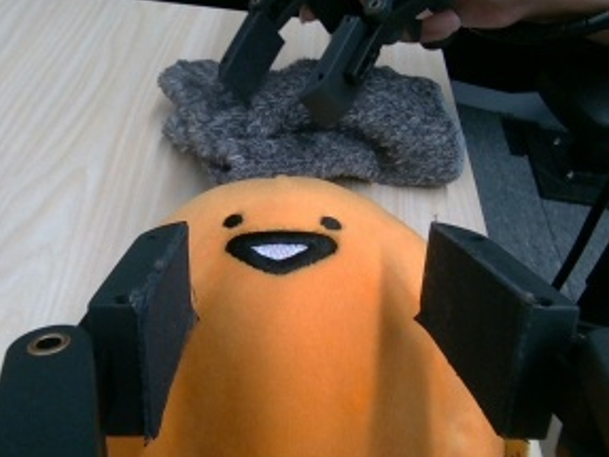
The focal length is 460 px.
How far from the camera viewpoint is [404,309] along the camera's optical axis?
98 mm

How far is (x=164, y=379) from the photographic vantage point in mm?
75

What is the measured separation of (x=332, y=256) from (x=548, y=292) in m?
0.052

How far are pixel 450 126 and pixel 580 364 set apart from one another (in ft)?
0.737

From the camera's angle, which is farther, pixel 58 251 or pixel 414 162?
pixel 414 162

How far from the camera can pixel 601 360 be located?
6.5 centimetres

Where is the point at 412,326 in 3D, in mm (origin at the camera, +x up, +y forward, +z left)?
(-20, 97, -22)

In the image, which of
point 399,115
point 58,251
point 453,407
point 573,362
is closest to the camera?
point 573,362

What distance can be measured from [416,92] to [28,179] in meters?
0.232

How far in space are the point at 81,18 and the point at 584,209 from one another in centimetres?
127.5

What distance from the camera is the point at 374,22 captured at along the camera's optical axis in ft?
0.617

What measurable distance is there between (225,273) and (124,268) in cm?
2.3

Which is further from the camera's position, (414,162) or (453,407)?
(414,162)

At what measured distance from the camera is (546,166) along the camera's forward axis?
51.77 inches

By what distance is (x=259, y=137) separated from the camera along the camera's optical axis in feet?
0.781

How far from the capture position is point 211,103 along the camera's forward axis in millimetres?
256

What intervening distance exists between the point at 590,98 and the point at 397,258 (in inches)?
9.87

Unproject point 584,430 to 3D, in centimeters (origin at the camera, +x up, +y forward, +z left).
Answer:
(-2.8, 6.7, -3.9)

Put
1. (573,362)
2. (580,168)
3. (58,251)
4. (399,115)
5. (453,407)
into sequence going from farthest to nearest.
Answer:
(580,168) > (399,115) > (58,251) > (453,407) > (573,362)

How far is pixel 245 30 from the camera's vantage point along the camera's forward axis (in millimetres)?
220

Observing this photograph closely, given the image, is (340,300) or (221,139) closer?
(340,300)

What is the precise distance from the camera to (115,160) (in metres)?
0.268

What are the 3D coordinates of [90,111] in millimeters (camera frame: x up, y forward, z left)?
(77, 292, 141)
